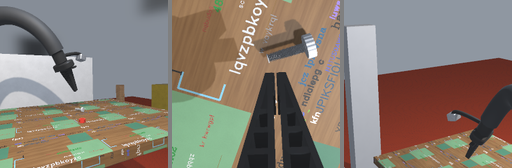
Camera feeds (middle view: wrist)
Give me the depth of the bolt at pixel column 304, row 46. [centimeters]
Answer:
20.3 cm
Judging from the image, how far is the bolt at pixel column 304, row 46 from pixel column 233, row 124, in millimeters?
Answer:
91 mm
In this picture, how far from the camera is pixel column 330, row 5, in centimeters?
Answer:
20.5 cm
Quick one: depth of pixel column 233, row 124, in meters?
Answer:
0.236 m
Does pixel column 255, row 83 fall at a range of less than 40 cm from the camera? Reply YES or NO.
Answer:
YES
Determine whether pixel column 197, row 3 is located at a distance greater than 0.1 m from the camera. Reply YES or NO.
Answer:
YES
